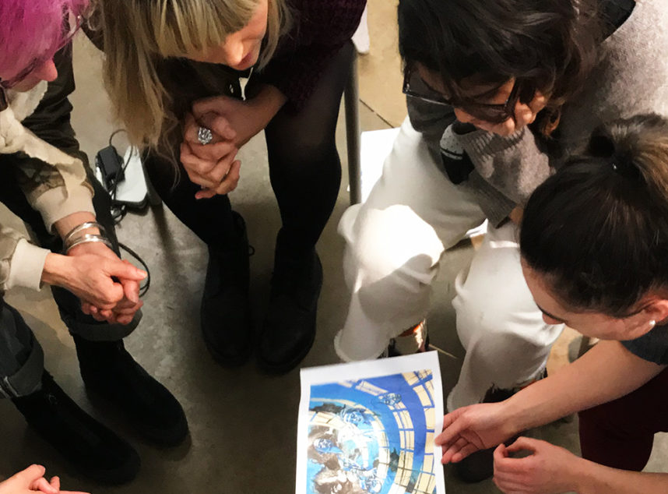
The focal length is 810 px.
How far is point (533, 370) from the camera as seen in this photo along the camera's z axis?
1.51 metres

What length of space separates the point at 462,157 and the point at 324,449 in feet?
1.87

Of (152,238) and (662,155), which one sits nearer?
(662,155)

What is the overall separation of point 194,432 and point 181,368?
156 mm

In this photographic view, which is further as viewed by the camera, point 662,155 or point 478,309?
point 478,309

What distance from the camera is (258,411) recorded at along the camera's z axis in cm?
180

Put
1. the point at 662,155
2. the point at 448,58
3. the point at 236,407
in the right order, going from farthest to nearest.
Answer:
the point at 236,407
the point at 448,58
the point at 662,155

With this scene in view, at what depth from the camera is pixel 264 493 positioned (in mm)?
1705

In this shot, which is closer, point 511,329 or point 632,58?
point 632,58

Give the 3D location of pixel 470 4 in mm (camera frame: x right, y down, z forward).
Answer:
(175, -310, 1023)

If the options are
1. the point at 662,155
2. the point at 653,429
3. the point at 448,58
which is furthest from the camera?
the point at 653,429

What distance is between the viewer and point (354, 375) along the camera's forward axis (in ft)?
4.77

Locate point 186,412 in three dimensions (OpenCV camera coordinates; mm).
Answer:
(-321, 361, 1811)

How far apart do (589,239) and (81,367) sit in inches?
48.3

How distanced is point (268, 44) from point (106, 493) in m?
1.00

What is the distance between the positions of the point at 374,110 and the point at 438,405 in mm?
1049

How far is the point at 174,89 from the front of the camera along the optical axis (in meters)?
1.37

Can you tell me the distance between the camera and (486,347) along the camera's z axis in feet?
4.76

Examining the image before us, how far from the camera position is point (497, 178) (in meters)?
1.37

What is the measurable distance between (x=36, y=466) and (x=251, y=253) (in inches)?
32.2

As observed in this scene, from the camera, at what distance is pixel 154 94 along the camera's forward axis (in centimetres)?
129

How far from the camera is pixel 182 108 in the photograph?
144 centimetres

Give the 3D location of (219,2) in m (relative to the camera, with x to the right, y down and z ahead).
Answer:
(-0.16, -0.33, 1.11)
